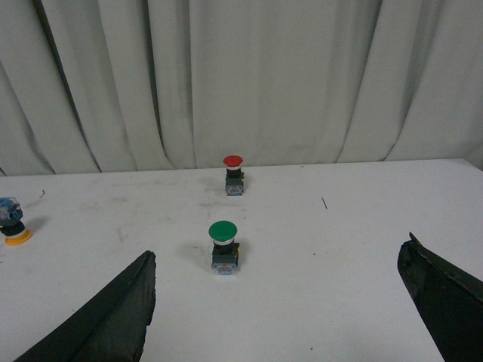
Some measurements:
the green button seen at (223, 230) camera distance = 15.7 inches
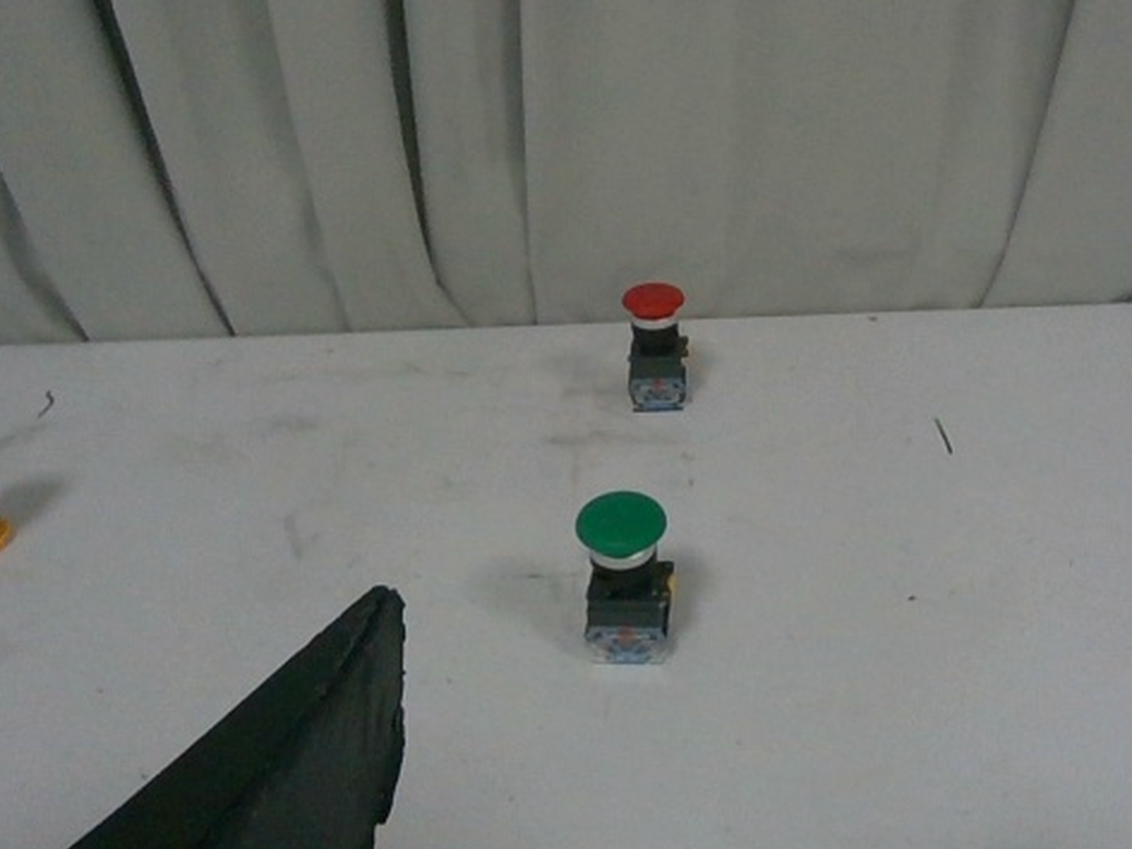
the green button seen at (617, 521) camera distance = 15.7 inches
